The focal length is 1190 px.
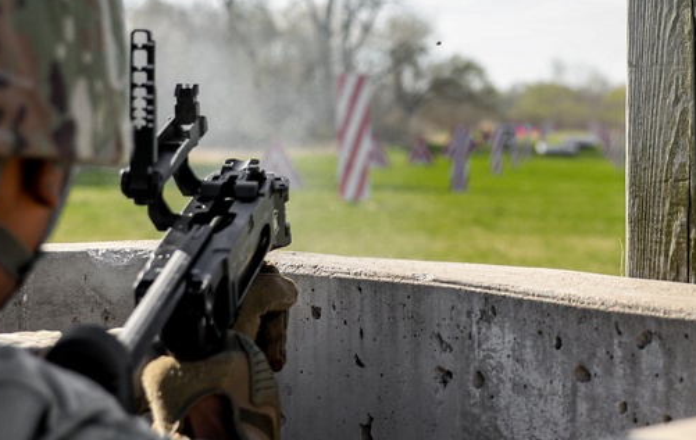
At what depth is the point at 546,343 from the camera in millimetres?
2446

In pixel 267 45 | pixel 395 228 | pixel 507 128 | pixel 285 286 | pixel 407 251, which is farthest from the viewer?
pixel 507 128

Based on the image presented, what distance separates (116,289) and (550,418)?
4.31 ft

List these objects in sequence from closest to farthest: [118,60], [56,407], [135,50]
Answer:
[56,407] → [118,60] → [135,50]

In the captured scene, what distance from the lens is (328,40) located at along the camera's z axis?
36.2m

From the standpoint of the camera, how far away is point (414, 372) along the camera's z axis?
2.73 metres

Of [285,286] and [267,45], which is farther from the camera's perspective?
[267,45]

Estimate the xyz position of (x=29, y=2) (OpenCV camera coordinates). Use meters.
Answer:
(-0.36, -0.24, 1.30)

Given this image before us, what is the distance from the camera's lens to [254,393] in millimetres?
2336

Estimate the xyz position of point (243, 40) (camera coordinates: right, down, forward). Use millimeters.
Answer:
(-2807, -4829, 31797)

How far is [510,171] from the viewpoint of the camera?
40.0 m

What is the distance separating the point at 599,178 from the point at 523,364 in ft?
109

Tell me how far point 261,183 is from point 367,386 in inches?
23.7

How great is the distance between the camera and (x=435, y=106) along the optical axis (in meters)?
49.3

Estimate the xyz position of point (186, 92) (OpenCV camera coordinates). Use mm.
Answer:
(-358, -284, 2620)

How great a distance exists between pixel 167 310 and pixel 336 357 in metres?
0.94

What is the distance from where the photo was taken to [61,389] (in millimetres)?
1219

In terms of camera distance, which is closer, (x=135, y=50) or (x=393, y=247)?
(x=135, y=50)

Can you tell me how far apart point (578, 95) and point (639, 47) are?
7556 centimetres

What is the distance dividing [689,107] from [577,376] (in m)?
0.62

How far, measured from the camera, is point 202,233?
2.35 meters

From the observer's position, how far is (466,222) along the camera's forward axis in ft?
65.1

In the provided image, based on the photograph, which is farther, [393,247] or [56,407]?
[393,247]
